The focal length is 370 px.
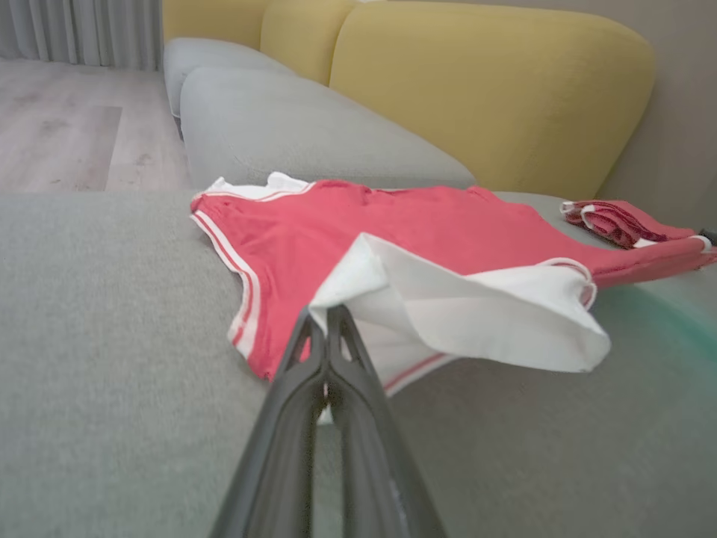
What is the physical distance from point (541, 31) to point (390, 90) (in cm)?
50.8

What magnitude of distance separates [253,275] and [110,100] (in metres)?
2.362

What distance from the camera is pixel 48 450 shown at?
14.0 centimetres

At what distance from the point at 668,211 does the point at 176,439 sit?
1.060m

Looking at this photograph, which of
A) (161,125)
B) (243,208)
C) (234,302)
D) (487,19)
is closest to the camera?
(234,302)

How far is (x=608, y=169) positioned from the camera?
90.2 cm

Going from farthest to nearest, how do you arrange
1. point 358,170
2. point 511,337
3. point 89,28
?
point 89,28 > point 358,170 > point 511,337

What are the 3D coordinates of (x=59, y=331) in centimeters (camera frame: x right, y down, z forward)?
(-17.0, 3.5, 18.8)

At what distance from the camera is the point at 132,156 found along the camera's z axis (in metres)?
1.354

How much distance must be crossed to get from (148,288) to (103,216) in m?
0.122

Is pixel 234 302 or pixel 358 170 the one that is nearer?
pixel 234 302

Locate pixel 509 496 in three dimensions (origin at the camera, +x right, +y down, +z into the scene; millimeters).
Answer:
(77, 116, 185)

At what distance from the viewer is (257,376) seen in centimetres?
19.7

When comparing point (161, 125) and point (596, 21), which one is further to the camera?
point (161, 125)

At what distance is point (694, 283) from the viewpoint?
18.48 inches

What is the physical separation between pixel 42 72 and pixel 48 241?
118.22 inches

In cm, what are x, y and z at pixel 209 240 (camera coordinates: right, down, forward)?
(-12.4, -2.3, 29.4)

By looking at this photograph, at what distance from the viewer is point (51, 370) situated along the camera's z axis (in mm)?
168

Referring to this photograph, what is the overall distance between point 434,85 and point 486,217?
745 mm

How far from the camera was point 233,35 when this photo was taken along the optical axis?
233.7cm

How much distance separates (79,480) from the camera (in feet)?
0.443

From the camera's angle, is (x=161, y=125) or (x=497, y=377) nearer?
(x=497, y=377)

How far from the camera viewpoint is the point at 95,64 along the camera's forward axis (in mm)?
2724
